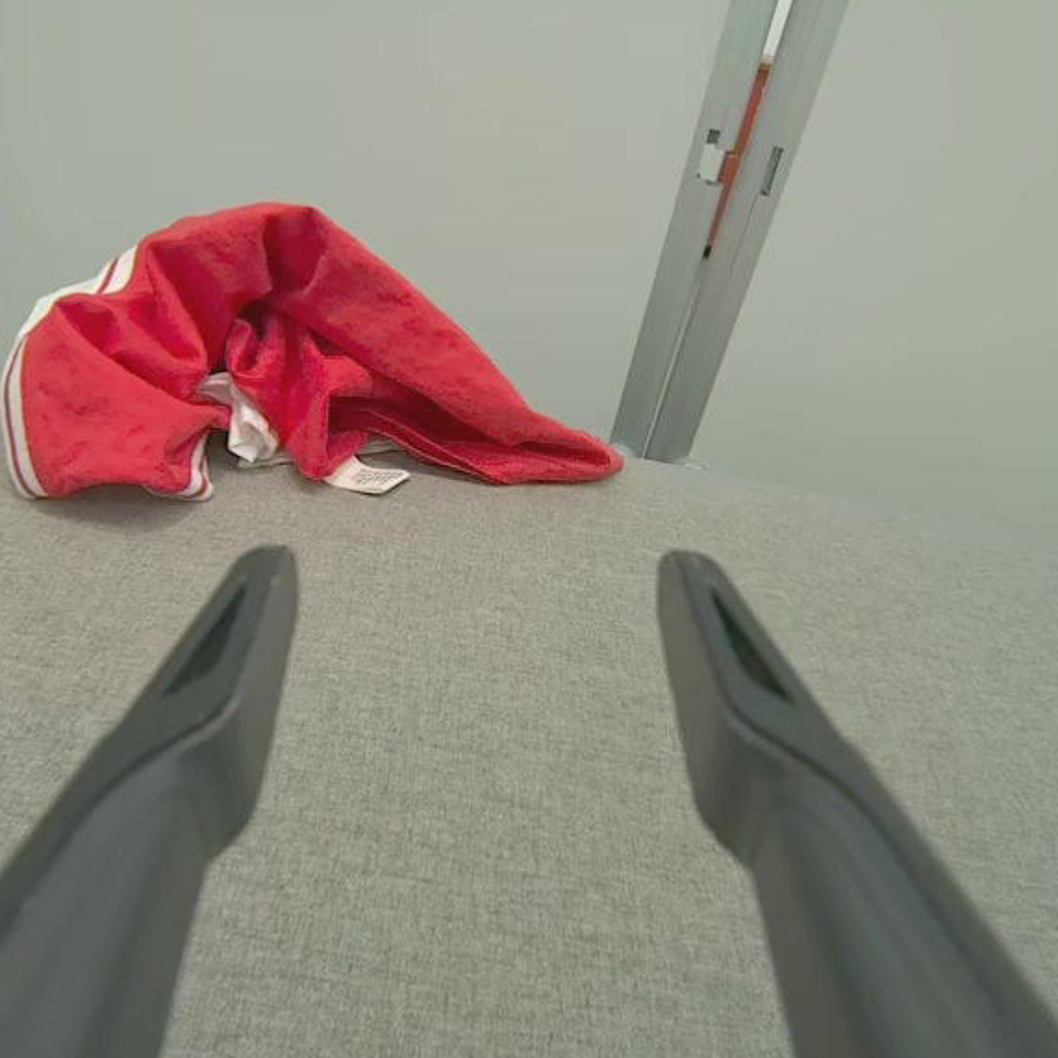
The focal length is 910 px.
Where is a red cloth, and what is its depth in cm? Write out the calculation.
Pixel: (247, 293)
Edge pixels: (301, 206), (313, 476)
Size in the image = √((313 − 301)² + (476 − 206)²) = 270 px
Real size ≈ 10.8 cm
Depth = focal length × real size / size in the image = 910 × 10.8 / 270 = 36.4 cm
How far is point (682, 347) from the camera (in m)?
0.746
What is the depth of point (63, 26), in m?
0.666
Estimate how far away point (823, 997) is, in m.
0.064
